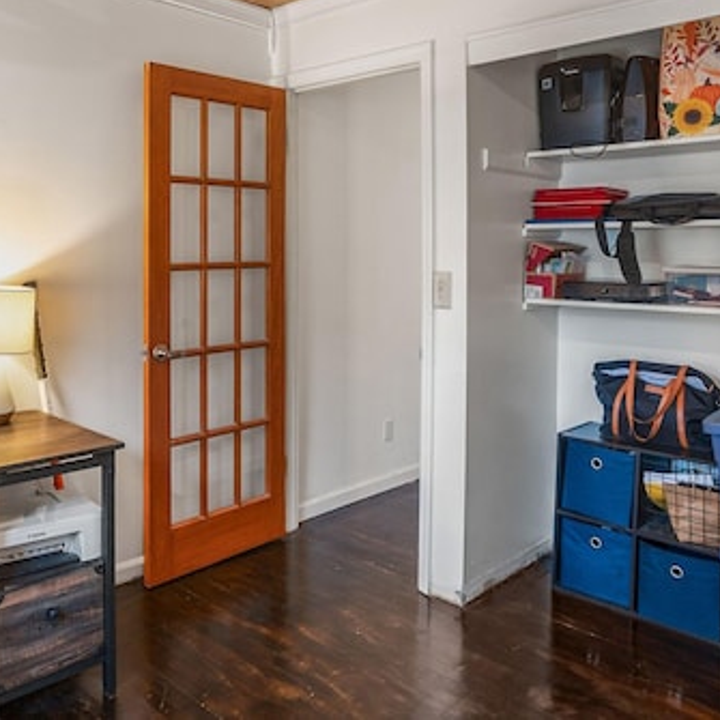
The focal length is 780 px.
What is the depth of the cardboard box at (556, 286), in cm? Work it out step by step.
Endpoints: (524, 279), (583, 278)
Physical size ≈ 24.0 cm
Apparent size = √((583 − 524)² + (279 − 278)²) = 59 px
Depth = focal length × physical size / apparent size = 780 × 24.0 / 59 = 317.3 cm
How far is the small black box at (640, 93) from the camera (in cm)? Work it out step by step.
Endpoints: (637, 55), (637, 142)
Physical size ≈ 31.9 cm
Apparent size = 142 − 55 = 87 px
Depth = focal length × physical size / apparent size = 780 × 31.9 / 87 = 286.0 cm
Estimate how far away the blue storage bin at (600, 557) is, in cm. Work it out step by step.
Endpoints: (559, 517), (631, 607)
Physical size ≈ 43.6 cm
Apparent size = √((631 − 559)² + (607 − 517)²) = 115 px
Depth = focal length × physical size / apparent size = 780 × 43.6 / 115 = 295.7 cm
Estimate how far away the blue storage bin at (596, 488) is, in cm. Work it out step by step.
Endpoints: (596, 443), (596, 521)
Physical size ≈ 29.3 cm
Apparent size = 521 − 443 = 78 px
Depth = focal length × physical size / apparent size = 780 × 29.3 / 78 = 293.0 cm
